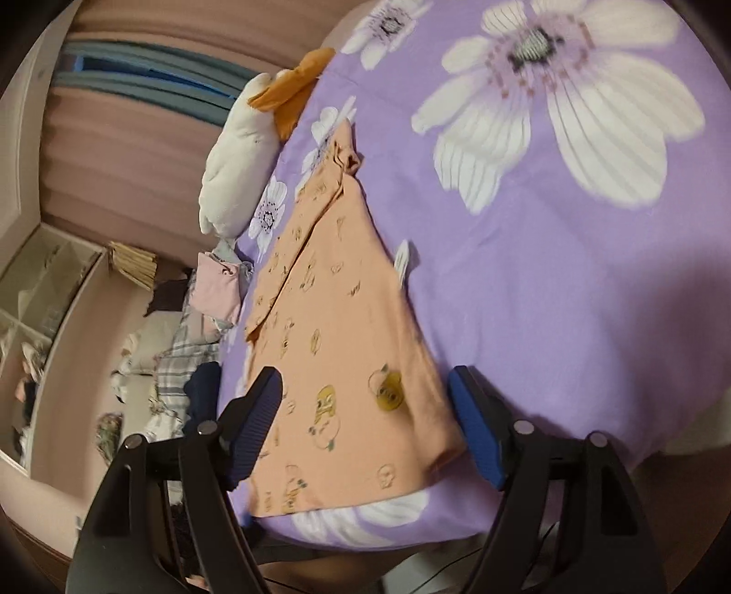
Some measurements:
Q1. I need to know which is nearer the camera, the sheet near 570,273 or the spot at 161,191.
A1. sheet near 570,273

Q2. How far does the camera sit from the white tag near 405,260, in inches? Number only.
A2. 6.3

Q3. Would the spot at 447,252 be more than 4.2 inches from the camera in this shot?
A3. yes

Q4. Depth-wise, how much farther is the spot at 297,492 than the spot at 442,151, in inches? Number only.
A4. 1.0

Q5. From the camera's point of view, is the spot at 304,441 or the spot at 234,461 farther away?
A5. spot at 304,441

Q6. distance from camera to the spot at 166,453, in inches? Number only.
A6. 2.4

